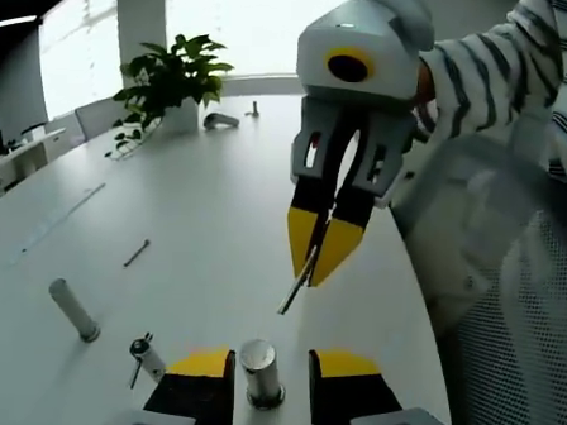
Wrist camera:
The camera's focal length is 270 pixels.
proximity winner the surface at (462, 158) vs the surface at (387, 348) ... The surface at (387, 348).
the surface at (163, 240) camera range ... 31.6 cm.
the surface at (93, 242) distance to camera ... 31.4 cm.
